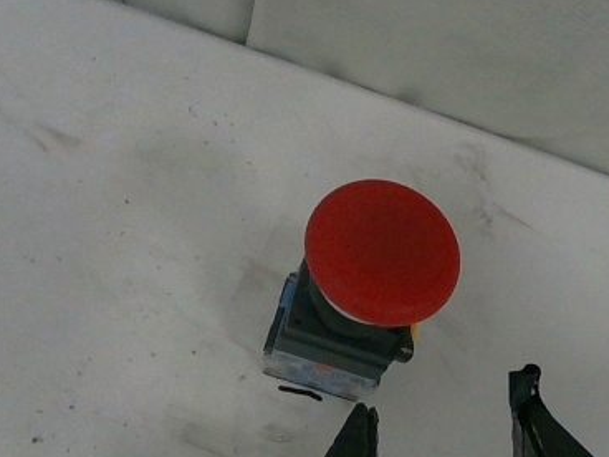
| range to the red-capped button located at (381, 252) (centimeters) | 15.2 |
| measured depth of the spot at pixel (482, 333) (centimeters) | 23.2 |
| farther from lens, the spot at pixel (364, 186) or the spot at pixel (40, 338) | spot at pixel (40, 338) |
| distance from camera to the spot at pixel (353, 308) (centimeters) | 14.7 |
